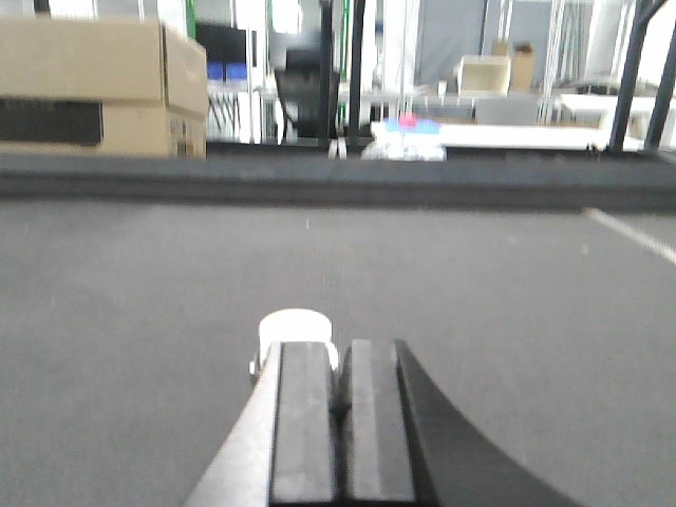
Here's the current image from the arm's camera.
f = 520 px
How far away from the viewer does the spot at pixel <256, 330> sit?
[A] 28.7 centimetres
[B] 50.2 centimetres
B
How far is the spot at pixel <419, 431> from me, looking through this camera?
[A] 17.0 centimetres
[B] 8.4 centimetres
B
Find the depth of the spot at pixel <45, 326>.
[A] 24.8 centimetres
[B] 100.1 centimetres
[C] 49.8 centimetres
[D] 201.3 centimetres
C
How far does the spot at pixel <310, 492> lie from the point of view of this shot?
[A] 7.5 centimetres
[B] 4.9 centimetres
A
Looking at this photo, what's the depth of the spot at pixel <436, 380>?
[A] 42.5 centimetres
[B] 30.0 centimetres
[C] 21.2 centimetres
A
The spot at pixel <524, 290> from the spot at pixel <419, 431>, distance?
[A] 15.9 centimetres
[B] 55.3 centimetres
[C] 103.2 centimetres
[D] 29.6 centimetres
B
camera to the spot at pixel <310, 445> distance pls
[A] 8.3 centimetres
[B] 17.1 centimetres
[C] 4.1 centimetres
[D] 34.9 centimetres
A
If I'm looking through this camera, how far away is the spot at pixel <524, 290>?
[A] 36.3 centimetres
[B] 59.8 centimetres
B
